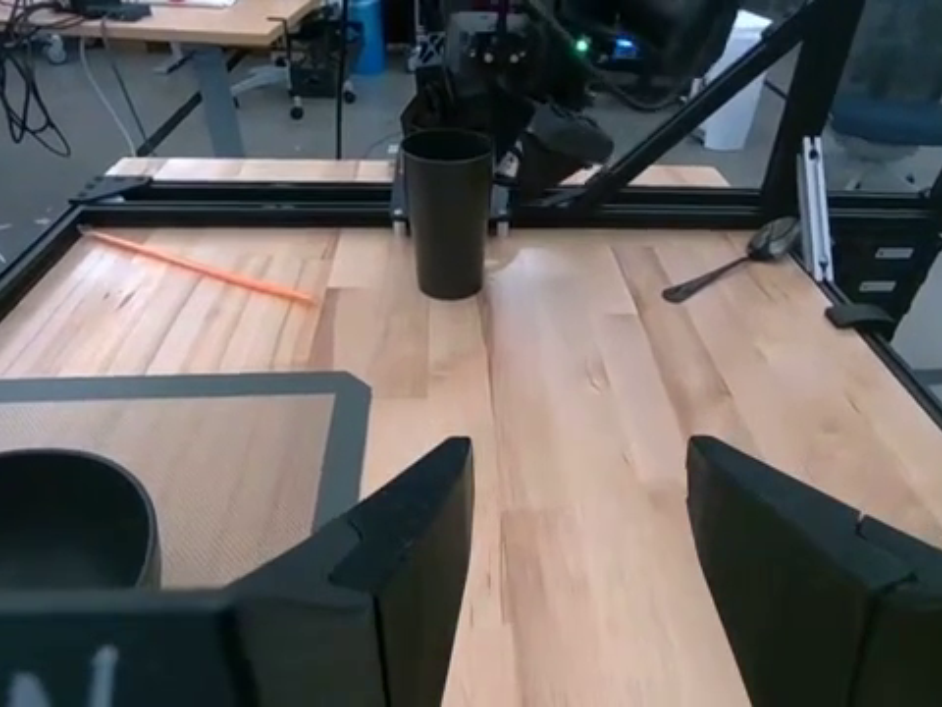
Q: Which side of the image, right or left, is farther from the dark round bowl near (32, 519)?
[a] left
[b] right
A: b
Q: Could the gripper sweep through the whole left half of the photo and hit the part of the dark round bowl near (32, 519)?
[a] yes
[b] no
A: a
